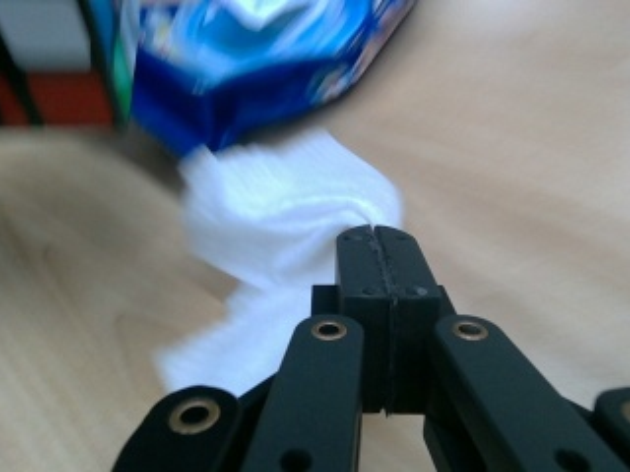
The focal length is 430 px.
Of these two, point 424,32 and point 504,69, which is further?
point 424,32

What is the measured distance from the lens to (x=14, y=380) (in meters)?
0.157

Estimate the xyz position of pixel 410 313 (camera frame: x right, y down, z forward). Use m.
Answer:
(0.017, 0.014, 0.076)

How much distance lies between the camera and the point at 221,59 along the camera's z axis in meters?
0.216

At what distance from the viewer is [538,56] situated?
202 mm

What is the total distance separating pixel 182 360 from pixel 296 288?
45 millimetres

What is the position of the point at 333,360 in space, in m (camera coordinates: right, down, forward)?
(0.003, 0.018, 0.063)

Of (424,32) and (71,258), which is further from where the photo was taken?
(424,32)

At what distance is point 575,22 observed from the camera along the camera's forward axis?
0.693 feet

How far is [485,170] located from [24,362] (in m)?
0.188

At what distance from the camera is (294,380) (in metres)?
0.058

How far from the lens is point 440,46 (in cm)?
22.2

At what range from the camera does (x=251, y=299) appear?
150 millimetres

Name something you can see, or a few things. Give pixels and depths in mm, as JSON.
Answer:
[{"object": "white wipe", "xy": [276, 211], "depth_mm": 153}]

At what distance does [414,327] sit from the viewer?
7.6cm

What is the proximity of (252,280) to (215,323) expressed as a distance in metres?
0.020

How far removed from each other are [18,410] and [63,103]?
11.3 cm

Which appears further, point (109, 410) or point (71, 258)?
point (71, 258)
